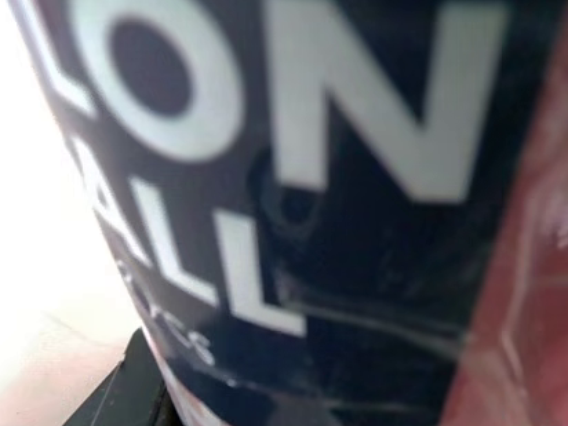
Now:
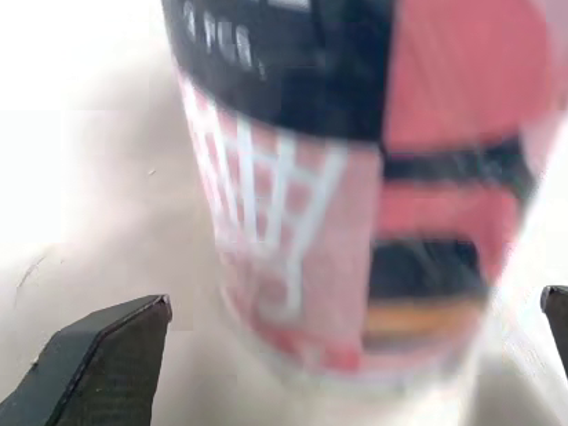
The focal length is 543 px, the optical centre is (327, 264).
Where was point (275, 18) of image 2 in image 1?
moved
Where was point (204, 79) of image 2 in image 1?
moved
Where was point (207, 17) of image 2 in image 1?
moved
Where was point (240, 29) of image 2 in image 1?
moved
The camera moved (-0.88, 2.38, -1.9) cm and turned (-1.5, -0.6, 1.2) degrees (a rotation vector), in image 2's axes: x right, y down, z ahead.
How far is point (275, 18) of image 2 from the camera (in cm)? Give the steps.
Same point in image 1: it moved, so can't triangulate
Estimated depth ≈ 5.6 cm
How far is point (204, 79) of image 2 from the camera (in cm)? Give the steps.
Same point in image 1: it moved, so can't triangulate
Estimated depth ≈ 6.6 cm
